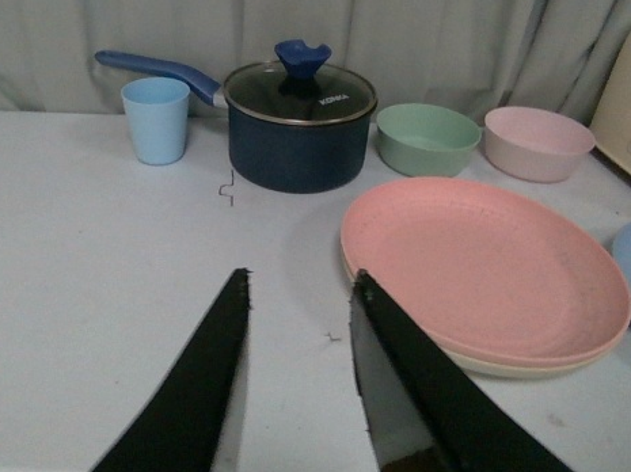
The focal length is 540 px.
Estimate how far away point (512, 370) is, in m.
0.359
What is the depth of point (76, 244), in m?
0.504
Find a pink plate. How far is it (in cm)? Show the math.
Pixel: (517, 293)
Endpoints: (385, 183), (595, 359)
Apparent size = sqrt((595 - 385)^2 + (359 - 183)^2) = 274 px
True size: about 22.4 cm
Depth = focal length * true size / apparent size = 540 * 22.4 / 274 = 44.1 cm
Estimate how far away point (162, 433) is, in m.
0.063
